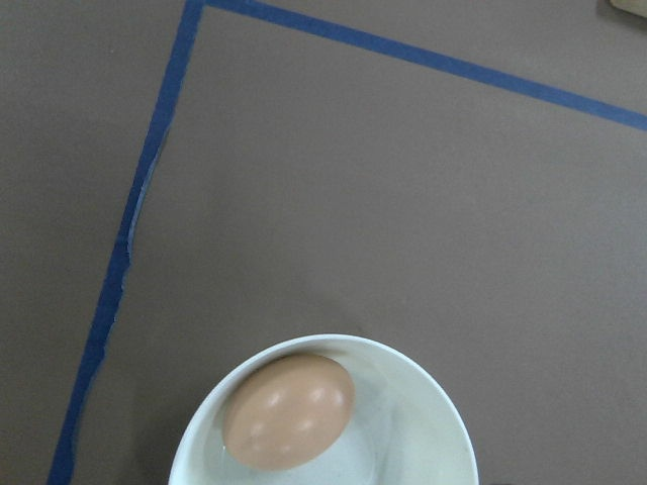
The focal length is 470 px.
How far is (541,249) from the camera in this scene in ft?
0.86

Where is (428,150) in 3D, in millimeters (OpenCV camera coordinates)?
(57, -53, 259)

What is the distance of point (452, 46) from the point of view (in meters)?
0.27

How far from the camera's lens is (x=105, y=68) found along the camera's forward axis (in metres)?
0.24

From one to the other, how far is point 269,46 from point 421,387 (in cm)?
18.9

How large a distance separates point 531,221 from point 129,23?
0.786 feet

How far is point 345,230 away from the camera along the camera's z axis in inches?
9.67

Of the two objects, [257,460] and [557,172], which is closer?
[257,460]

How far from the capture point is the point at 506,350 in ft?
0.82

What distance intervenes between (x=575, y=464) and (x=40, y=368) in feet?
0.89

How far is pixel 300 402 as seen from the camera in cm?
19.0

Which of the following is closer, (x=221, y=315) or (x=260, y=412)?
(x=260, y=412)

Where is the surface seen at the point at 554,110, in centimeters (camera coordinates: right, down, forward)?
(13.5, -7.9, 27.4)

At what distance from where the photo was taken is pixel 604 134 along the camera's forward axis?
27.7 cm

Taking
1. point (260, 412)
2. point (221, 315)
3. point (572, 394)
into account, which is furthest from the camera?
point (572, 394)

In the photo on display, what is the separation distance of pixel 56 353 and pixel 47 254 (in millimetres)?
46

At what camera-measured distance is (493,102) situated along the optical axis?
269 millimetres

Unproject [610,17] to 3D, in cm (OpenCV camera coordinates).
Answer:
(17.7, -14.1, 29.0)

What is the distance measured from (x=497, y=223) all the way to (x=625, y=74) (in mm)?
131

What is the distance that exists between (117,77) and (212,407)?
6.67 inches

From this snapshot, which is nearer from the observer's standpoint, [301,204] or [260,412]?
[260,412]

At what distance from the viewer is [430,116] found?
0.859ft

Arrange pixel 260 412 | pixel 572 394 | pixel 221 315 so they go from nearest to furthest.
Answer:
pixel 260 412
pixel 221 315
pixel 572 394
